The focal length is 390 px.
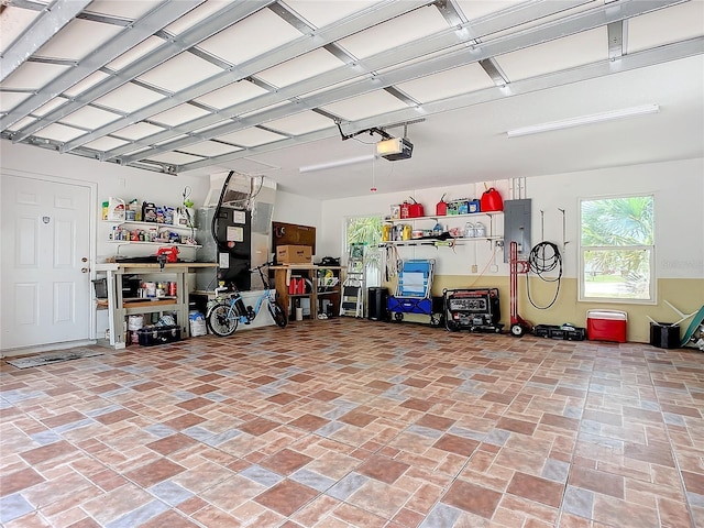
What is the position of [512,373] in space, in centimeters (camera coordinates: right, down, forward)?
(176, 120, 434)

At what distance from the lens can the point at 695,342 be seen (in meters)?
5.76

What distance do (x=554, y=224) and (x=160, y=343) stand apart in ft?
22.3

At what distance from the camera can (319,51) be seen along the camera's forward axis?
287cm

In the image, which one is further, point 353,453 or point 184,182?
point 184,182

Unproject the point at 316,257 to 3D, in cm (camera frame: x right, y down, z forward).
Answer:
(-89, -15, 984)

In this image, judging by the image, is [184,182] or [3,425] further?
[184,182]

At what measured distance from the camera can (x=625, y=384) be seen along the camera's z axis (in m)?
3.97

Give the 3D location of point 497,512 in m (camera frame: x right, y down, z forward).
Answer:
(0.70, 1.18, 1.88)

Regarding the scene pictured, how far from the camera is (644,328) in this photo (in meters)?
6.29

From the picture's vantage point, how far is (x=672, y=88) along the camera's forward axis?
3.57m

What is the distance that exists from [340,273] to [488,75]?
22.1ft

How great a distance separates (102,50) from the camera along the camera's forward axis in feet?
9.27

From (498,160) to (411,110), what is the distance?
2701 mm

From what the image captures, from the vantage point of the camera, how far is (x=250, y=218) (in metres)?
7.45

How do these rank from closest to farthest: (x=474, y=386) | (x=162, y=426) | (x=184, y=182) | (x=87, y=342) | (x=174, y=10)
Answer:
(x=174, y=10), (x=162, y=426), (x=474, y=386), (x=87, y=342), (x=184, y=182)

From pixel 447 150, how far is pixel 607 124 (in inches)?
74.1

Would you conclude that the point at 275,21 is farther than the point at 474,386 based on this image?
No

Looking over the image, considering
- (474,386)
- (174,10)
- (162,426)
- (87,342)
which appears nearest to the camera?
(174,10)

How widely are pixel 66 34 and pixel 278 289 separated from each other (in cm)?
574

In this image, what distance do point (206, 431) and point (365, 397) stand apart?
1359mm

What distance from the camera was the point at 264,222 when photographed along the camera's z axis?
7.90m

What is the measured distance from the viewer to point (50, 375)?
4.18 m
